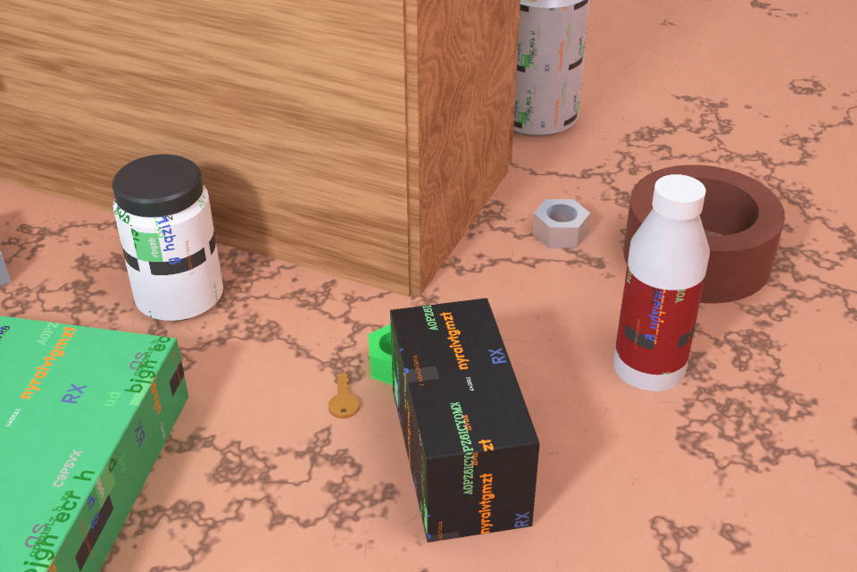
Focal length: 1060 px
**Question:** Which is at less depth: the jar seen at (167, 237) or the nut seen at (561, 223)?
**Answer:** jar

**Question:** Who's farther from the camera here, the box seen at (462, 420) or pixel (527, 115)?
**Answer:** pixel (527, 115)

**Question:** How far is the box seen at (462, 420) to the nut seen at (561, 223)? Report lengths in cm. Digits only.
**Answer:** 27.8

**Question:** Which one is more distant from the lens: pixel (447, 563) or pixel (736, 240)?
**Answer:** pixel (736, 240)

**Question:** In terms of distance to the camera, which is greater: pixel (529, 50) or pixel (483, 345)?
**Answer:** pixel (529, 50)

